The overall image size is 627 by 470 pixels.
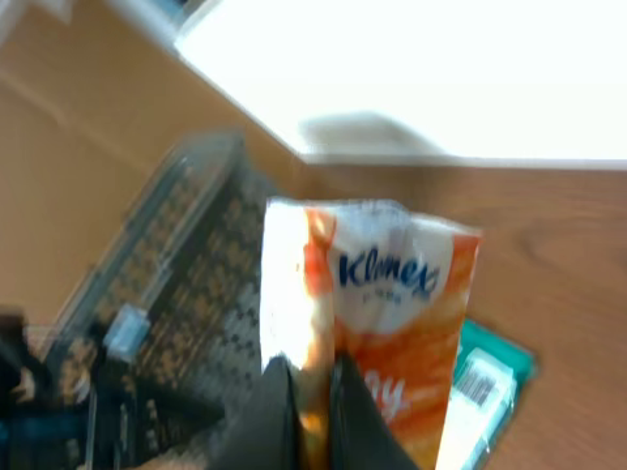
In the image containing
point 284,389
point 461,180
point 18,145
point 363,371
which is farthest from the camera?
point 18,145

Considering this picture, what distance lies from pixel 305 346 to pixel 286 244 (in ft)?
0.079

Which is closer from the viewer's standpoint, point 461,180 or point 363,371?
point 363,371

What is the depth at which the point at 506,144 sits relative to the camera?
1.722 ft

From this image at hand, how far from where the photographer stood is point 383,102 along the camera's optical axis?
0.591 meters

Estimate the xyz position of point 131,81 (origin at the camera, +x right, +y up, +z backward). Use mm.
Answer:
(-348, 293, -797)

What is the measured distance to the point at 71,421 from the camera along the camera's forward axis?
316 mm

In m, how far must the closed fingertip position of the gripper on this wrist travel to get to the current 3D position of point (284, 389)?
0.022

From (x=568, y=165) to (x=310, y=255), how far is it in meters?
0.492

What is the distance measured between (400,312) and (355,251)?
2.1cm

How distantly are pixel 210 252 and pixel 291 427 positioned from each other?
15.78 inches

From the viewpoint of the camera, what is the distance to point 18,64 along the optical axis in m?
0.707

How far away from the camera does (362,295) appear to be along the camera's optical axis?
0.316ft

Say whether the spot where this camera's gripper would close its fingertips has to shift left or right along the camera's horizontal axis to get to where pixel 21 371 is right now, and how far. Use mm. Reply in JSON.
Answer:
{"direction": "left", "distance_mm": 219}

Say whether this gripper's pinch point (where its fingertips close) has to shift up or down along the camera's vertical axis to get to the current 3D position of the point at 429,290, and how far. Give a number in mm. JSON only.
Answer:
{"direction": "up", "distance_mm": 21}

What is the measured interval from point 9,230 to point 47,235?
0.199 feet

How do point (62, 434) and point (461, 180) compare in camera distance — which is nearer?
point (62, 434)

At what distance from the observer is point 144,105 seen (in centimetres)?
81.8

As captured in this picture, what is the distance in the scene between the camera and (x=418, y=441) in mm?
114

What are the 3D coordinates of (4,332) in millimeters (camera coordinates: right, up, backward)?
(-230, -73, -308)

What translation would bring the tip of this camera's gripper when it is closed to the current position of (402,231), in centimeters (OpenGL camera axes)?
(2.3, 3.5, -0.4)

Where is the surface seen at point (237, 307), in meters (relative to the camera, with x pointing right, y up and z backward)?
(-0.087, -0.083, -0.484)

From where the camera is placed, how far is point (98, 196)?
0.809m

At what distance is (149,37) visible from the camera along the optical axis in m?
0.795

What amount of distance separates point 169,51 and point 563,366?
2.694 feet

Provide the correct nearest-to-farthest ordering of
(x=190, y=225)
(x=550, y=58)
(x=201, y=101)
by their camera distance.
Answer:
(x=550, y=58) → (x=190, y=225) → (x=201, y=101)

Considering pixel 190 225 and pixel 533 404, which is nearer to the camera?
pixel 533 404
